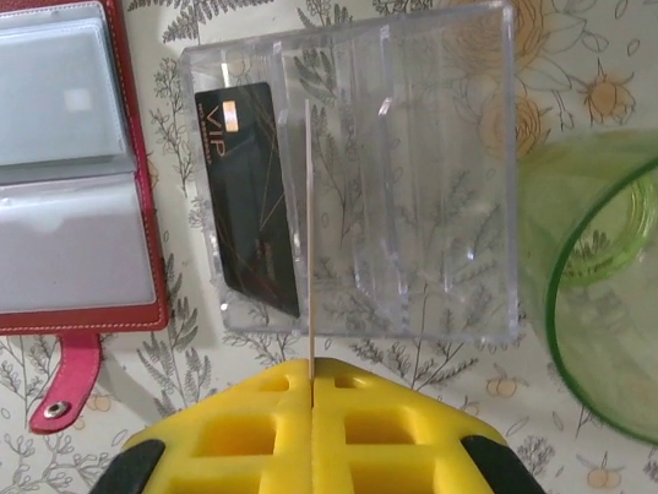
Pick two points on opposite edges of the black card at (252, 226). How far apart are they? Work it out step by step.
Actual size ≈ 8.2 cm
Edges: (231, 88), (265, 303)
Size in the image = √((265 − 231)² + (303 − 88)²) = 218 px
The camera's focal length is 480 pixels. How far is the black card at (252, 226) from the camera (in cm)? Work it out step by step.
Depth = focal length × actual size ÷ size in the image = 480 × 8.2 ÷ 218 = 18.1 cm
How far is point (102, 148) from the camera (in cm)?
20.3
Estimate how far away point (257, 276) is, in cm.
18.4
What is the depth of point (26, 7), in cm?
19.6
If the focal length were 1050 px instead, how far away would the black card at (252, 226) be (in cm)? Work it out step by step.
Depth = focal length × actual size ÷ size in the image = 1050 × 8.2 ÷ 218 = 39.5 cm
